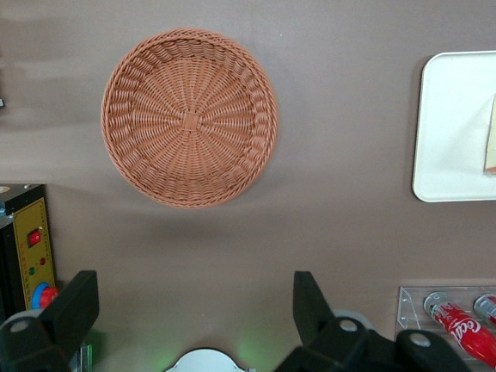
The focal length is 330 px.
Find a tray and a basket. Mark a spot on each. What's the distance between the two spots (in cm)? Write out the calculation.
Tray: at (453, 131), depth ≈ 59.6 cm
Basket: at (189, 118), depth ≈ 59.0 cm
Difference across the image ≈ 47.4 cm
Depth difference = 59.6 - 59.0 = 0.6 cm
Total distance = √(difference across the image² + depth difference²) = √(47.4² + 0.6²) = 47.4 cm
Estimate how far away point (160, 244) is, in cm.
65.5
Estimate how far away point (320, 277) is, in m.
0.663
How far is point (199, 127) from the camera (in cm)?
59.4
